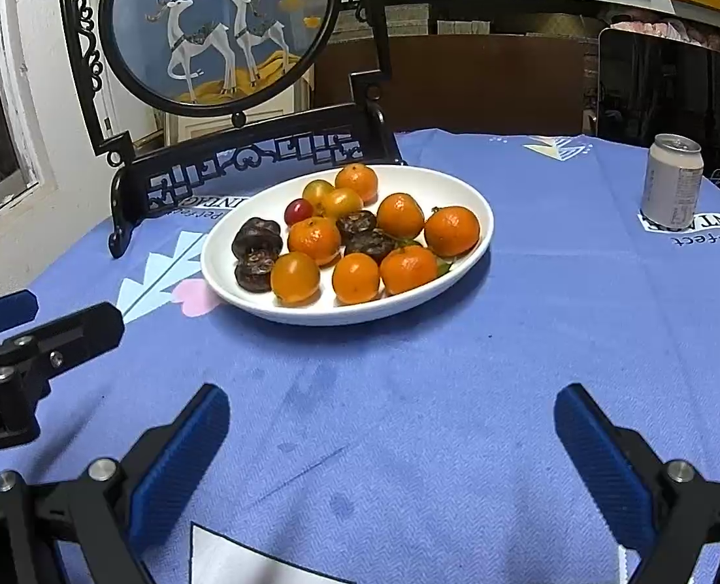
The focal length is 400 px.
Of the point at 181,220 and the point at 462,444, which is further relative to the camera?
the point at 181,220

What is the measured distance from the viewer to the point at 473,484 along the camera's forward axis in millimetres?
180

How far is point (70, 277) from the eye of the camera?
0.412 meters

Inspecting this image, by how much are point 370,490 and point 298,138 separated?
1.422ft

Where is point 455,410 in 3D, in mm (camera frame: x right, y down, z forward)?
(54, 68, 219)

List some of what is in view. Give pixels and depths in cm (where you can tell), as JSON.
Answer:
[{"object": "black framed deer screen", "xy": [214, 8], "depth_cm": 36.7}, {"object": "white oval plate", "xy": [456, 197]}, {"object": "drink can", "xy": [671, 181], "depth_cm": 29.2}]

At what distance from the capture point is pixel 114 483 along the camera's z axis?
2.59 inches

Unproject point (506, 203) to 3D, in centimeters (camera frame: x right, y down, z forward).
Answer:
(15.7, -9.6, 40.5)

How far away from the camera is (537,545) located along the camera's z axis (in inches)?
5.79

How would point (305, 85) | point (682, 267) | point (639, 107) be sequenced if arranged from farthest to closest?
point (305, 85) → point (639, 107) → point (682, 267)

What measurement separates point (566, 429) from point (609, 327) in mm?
185

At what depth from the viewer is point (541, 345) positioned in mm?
245

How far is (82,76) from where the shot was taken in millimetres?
362

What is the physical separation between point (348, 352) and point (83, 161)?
1.373m

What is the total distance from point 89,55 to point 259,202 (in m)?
0.314

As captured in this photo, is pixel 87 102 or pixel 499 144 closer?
pixel 87 102

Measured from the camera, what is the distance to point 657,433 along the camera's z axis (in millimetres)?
171

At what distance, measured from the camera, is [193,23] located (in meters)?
0.372
